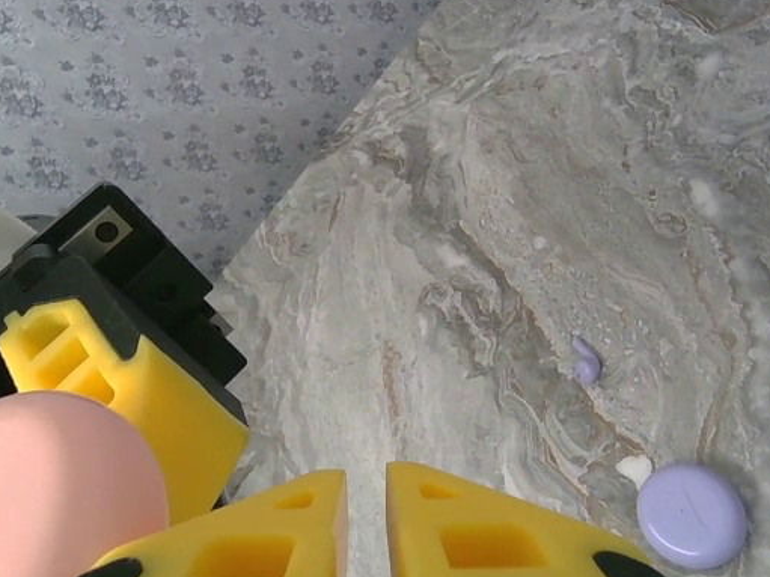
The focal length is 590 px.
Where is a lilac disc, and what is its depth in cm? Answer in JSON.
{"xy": [690, 514], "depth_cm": 28.9}
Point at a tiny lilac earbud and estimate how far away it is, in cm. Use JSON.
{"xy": [586, 360], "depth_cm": 37.3}
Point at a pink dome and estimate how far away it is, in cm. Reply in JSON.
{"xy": [64, 472], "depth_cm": 7.5}
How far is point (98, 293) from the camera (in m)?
0.127
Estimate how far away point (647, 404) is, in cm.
34.5
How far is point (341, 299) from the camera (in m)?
0.578
